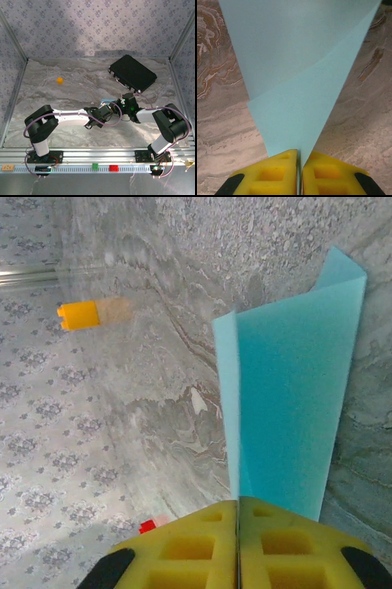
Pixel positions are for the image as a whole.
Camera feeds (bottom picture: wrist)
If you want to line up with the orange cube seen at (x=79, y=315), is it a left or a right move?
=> left
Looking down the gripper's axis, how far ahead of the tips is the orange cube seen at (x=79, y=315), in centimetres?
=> 33.4
